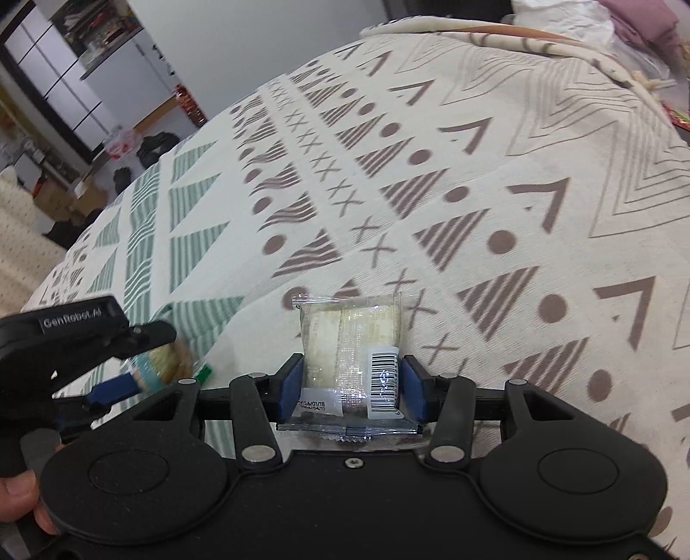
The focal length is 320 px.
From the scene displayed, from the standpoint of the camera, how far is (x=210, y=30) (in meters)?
0.873

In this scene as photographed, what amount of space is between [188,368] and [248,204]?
0.141 metres

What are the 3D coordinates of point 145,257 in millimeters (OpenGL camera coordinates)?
(-215, 27, -284)

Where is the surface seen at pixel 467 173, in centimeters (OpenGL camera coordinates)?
(7.5, 7.2, -19.5)

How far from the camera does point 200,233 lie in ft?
0.864

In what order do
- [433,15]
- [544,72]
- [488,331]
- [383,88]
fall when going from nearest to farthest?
[488,331], [544,72], [383,88], [433,15]

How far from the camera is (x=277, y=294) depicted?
0.204 m

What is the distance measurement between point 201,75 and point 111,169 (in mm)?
1360

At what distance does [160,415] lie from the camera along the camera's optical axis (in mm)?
71

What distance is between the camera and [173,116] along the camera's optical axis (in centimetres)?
176.3

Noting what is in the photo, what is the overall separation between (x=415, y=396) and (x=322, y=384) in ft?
0.139

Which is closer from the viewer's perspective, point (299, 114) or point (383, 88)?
point (383, 88)

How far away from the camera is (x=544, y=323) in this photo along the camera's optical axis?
0.139 metres

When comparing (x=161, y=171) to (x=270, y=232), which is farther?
(x=161, y=171)

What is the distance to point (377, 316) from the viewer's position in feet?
0.450

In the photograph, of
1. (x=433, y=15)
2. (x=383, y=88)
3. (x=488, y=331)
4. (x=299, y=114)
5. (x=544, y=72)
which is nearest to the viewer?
(x=488, y=331)

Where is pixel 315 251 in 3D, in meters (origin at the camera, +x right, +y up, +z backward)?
(-0.025, 0.020, -0.209)

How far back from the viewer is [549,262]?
0.150m

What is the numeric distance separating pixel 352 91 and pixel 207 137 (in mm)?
202

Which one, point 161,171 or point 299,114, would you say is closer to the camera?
point 299,114

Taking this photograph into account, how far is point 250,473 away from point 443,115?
0.859 ft

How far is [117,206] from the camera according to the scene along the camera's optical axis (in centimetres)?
37.9

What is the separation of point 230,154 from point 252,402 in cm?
30.8
